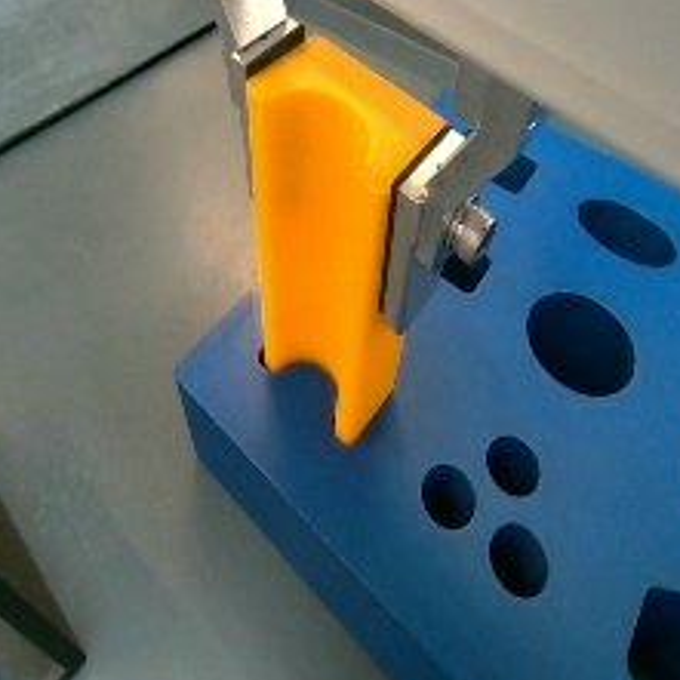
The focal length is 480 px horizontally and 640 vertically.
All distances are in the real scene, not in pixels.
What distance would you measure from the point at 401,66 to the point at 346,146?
325 millimetres

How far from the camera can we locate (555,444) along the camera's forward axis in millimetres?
181

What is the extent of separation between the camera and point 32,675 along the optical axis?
17.6cm

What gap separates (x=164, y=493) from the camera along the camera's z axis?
21.7 centimetres

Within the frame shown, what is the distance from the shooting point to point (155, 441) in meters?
0.230

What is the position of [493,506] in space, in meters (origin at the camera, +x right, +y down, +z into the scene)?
(0.053, 0.043, 0.168)

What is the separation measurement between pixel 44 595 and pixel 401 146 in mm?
178

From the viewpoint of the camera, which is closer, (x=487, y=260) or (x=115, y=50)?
(x=487, y=260)

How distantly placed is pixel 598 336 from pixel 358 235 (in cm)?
14.7

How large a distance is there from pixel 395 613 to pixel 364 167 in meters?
0.098

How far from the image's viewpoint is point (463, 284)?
242 mm

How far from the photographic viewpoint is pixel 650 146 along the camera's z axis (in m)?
0.064

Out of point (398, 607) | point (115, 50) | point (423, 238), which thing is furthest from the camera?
point (115, 50)

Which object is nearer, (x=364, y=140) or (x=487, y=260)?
(x=364, y=140)

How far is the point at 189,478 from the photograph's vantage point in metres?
0.221

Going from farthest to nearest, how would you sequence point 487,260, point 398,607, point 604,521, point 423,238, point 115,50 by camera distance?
1. point 115,50
2. point 487,260
3. point 604,521
4. point 398,607
5. point 423,238

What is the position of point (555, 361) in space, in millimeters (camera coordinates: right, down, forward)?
(105, 8, 241)

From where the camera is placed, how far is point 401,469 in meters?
0.174

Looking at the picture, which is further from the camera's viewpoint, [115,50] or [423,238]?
[115,50]

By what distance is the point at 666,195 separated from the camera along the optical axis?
0.253 meters

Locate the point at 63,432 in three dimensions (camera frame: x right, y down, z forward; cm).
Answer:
(-13.8, 3.5, 23.1)

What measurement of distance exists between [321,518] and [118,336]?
6.39 inches

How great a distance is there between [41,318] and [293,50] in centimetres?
21.1
